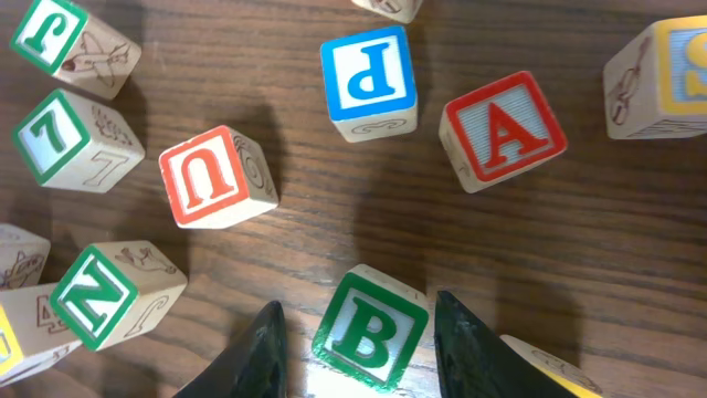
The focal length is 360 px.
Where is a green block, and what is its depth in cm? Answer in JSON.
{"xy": [377, 316], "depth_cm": 11.3}
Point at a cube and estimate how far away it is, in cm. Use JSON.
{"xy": [367, 62], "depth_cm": 12.3}
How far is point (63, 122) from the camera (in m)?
0.142
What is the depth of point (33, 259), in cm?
16.7
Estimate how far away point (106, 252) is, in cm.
13.5
